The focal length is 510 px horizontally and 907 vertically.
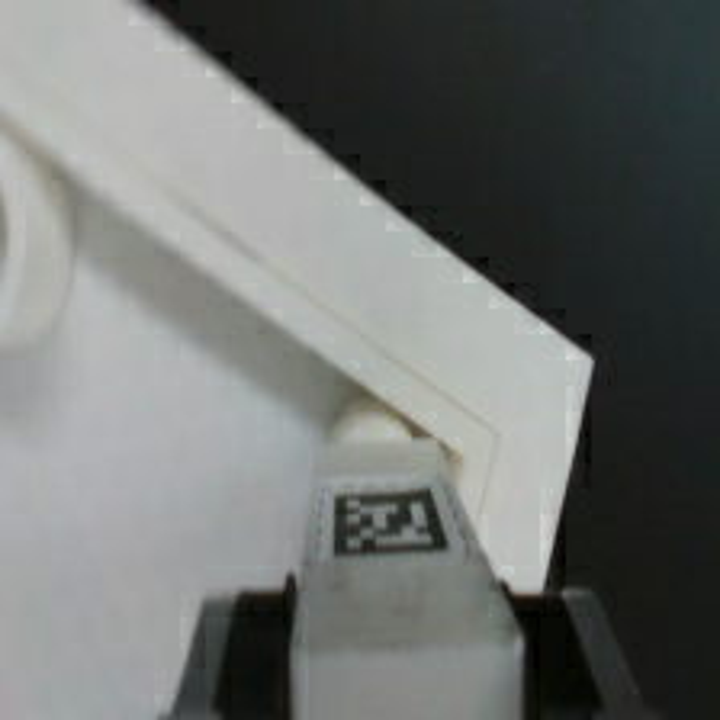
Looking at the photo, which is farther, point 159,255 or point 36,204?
point 159,255

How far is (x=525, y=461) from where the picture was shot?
0.457 ft

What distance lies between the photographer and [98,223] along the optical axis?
6.08 inches

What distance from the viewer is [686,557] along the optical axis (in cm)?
17.3

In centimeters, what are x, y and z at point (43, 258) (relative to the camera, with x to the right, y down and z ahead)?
(-8.8, -1.5, 13.9)

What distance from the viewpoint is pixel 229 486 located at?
0.161 meters

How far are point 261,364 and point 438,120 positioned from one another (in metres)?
0.071

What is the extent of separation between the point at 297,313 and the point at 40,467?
0.295ft

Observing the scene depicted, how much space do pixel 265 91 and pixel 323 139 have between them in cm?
2.0

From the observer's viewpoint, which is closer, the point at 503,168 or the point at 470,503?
the point at 470,503

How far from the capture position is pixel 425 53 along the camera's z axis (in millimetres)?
161

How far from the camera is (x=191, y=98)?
0.130m

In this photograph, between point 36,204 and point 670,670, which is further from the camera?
point 670,670

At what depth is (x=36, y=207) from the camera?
135 mm

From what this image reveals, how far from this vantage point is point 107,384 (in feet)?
0.516

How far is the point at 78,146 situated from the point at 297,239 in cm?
5.6

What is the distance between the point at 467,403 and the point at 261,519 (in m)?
0.069

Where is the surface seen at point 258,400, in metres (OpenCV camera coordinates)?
(-0.034, 0.008, 0.160)

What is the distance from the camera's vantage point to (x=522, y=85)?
16.3 centimetres

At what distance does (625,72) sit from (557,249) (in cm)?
3.8

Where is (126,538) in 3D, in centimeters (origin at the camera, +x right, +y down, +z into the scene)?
(-7.5, 3.2, 16.0)
